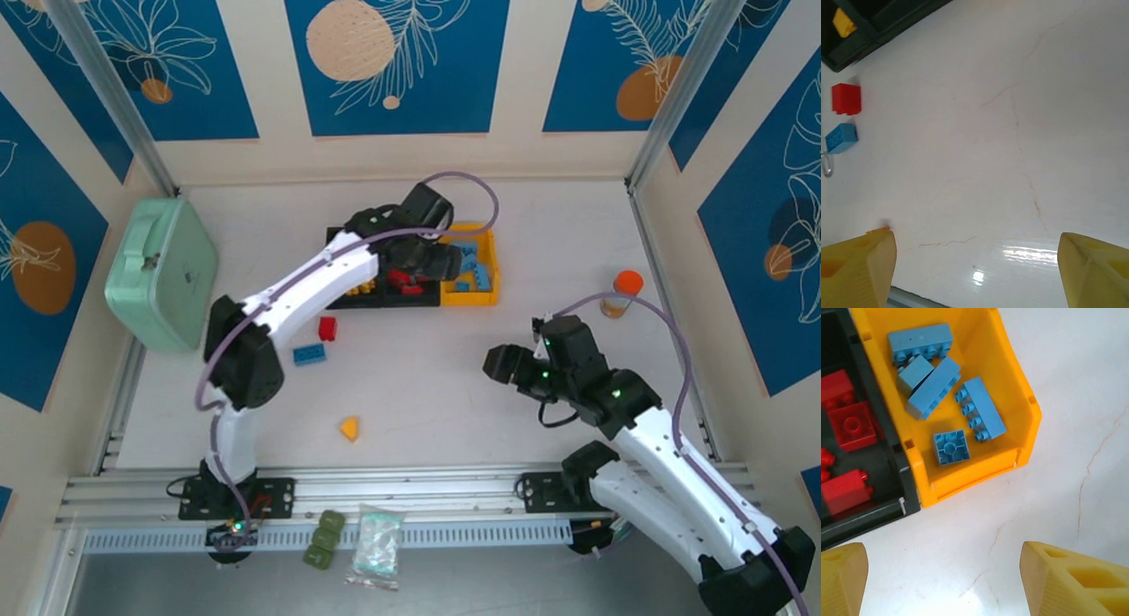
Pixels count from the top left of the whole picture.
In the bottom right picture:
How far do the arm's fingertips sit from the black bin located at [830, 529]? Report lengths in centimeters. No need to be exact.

15 centimeters.

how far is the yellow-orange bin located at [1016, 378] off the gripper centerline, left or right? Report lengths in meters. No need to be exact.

0.06 meters right.

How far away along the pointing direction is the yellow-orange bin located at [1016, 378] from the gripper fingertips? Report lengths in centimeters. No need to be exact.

16 centimeters.

